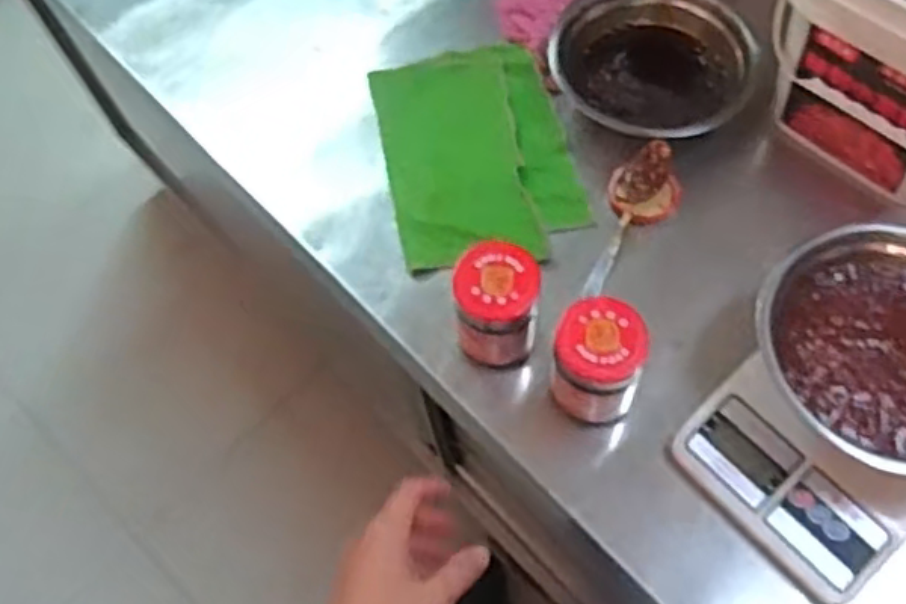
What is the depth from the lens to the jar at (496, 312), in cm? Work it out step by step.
Opposite edges: (496, 241), (496, 370)
True size parallel to the image plane ≈ 9.8 cm
Size in pixels = 370 − 241 = 129 px
Focal length ≈ 890 px
Distance = focal length × true size / size in pixels = 890 × 9.8 / 129 = 67.6 cm
